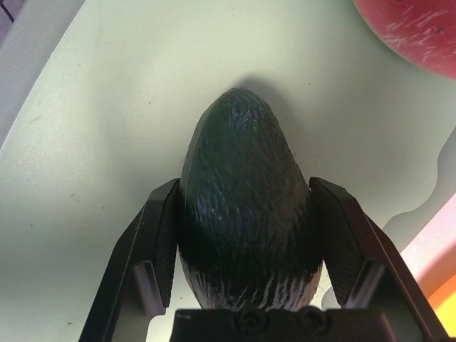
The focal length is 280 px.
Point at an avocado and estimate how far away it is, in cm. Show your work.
Location: (251, 236)
Opposite edges: (179, 199), (308, 199)
Size in the image = 308 - 179 = 129 px
Actual size ≈ 4.6 cm
Depth = focal length * actual size / size in the image = 280 * 4.6 / 129 = 10.0 cm
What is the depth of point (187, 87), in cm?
12.4
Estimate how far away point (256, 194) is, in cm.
9.2
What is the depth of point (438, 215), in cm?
15.6
